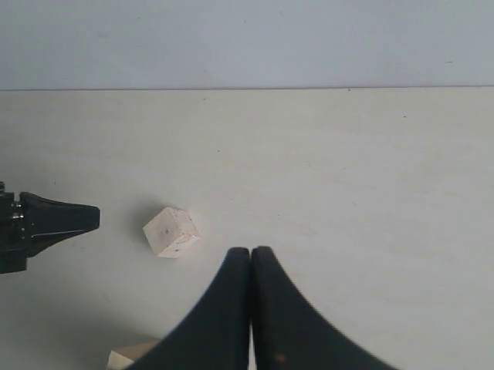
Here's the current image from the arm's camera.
camera range to the smallest cube - 0.441 m
the smallest cube width (real) - 0.057 m
